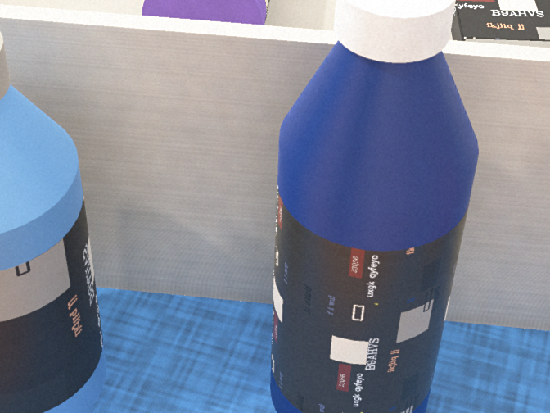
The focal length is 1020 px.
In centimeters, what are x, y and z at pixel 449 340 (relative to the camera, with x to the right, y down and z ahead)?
(6.5, 5.0, 38.3)

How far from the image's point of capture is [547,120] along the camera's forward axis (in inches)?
12.72

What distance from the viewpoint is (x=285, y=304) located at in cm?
31.6

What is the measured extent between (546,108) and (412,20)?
9.2 cm

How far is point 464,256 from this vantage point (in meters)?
0.367

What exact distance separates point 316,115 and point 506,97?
78mm

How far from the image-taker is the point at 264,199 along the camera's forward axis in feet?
1.176

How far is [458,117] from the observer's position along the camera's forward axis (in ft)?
0.898

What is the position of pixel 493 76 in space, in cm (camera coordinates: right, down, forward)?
(6.7, -4.0, 31.4)

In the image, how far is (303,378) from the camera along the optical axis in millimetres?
328

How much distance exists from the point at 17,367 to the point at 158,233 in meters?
0.080

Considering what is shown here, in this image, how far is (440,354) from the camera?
1.240 feet

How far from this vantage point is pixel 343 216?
27.4 centimetres

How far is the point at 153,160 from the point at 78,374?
0.251 ft

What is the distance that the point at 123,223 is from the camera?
14.72 inches

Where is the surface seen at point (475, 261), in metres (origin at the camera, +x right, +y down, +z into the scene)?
(0.072, 0.020, 0.368)
